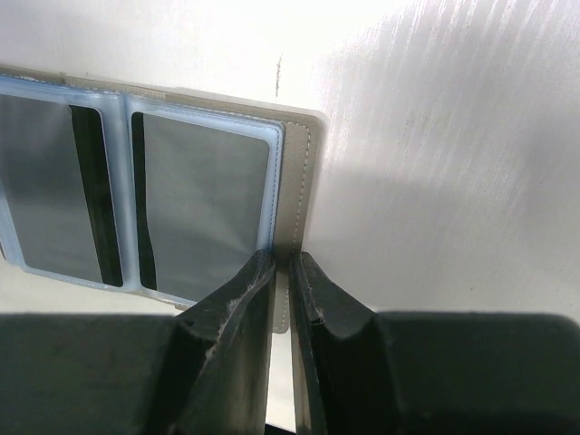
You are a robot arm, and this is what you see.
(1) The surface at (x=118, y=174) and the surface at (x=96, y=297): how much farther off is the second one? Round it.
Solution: approximately 5 centimeters
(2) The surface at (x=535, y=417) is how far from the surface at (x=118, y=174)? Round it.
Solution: approximately 15 centimeters
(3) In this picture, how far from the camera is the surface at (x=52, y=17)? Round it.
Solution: approximately 13 centimeters
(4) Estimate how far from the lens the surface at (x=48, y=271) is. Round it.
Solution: approximately 18 centimeters
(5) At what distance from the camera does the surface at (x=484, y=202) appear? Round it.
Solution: approximately 13 centimeters
